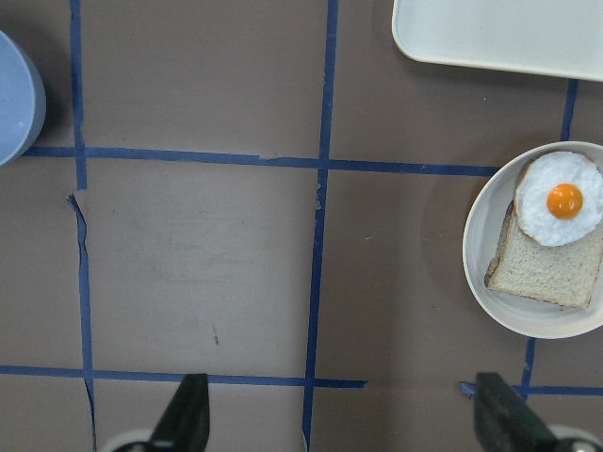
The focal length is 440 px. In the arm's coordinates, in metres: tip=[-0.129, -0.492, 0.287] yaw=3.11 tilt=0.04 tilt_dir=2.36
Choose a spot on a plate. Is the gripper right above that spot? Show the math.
Plate: pixel (480, 253)
Where the gripper would land: (310, 244)
Offset right in the image ≈ 0.172 m
Offset up in the image ≈ -0.013 m
Image right, in the arm's axes = (cos(yaw), sin(yaw)) = (cos(3.11), sin(3.11)) = (-1.000, 0.032)
Image up, in the arm's axes = (-sin(yaw), cos(yaw)) = (-0.032, -1.000)
Move = offset right · image right + offset up · image up = 0.172 · (-1.000, 0.032) + (-0.013) · (-0.032, -1.000) = (-0.172, 0.019) m
Target = tip + move = (-0.129, -0.492) + (-0.172, 0.019) = (-0.301, -0.473) m
Length of the move = √((-0.172)² + 0.019²) = 0.173 m
Lined up (within 0.02 m)? 0.173 ≥ 0.02, so no
